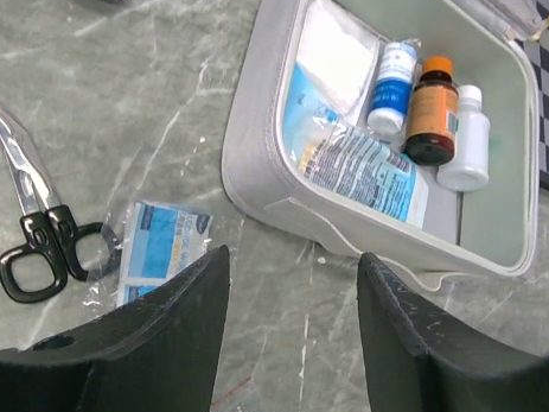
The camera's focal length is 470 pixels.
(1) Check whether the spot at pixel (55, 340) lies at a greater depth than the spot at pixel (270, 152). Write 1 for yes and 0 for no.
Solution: 0
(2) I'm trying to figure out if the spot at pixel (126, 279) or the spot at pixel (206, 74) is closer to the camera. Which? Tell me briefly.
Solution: I'd say the spot at pixel (126, 279).
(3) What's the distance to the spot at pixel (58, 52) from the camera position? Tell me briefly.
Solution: Somewhere near 296 millimeters.
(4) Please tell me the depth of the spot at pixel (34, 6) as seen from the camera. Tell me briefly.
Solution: Maybe 295 millimeters.
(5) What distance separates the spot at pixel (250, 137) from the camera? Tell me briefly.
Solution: Its depth is about 289 millimeters.
